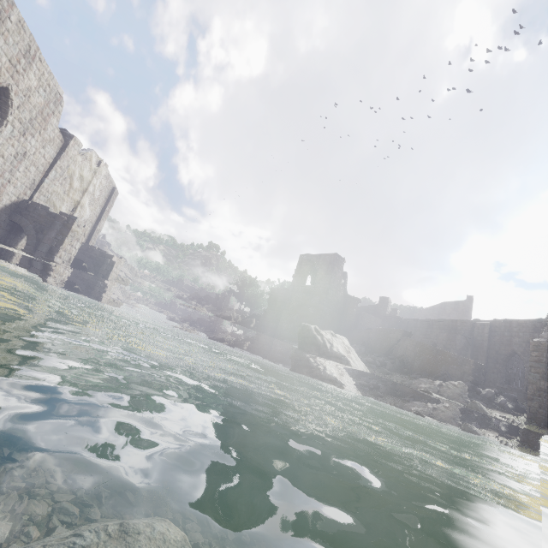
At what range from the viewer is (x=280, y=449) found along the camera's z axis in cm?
514

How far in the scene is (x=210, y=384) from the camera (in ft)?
26.4

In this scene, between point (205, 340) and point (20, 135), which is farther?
point (205, 340)

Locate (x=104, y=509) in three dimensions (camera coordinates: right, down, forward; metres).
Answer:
(-1.30, 1.80, 2.10)

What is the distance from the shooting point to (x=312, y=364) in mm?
13789

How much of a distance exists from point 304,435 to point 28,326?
643 centimetres

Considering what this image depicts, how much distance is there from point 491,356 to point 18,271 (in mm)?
32825

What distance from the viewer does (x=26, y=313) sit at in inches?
249

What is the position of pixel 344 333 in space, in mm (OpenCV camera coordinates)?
(8314, 7004, 32250)

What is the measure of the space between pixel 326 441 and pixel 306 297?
2678 cm

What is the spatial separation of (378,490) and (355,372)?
9.36m

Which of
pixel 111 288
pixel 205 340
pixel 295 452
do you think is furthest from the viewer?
pixel 111 288

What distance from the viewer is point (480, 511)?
533 cm

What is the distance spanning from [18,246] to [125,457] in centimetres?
2157

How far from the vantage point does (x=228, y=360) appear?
1386 cm

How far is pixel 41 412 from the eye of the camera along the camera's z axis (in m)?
2.97

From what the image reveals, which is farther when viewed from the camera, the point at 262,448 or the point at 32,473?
the point at 262,448

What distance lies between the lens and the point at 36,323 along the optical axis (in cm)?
604

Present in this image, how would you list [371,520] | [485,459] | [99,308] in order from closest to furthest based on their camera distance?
1. [371,520]
2. [99,308]
3. [485,459]

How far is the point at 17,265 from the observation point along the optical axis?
24.3 ft

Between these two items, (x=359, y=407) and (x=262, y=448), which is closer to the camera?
(x=262, y=448)

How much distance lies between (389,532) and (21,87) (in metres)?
22.3

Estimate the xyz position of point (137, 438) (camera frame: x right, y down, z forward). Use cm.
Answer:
(-168, 203, 337)
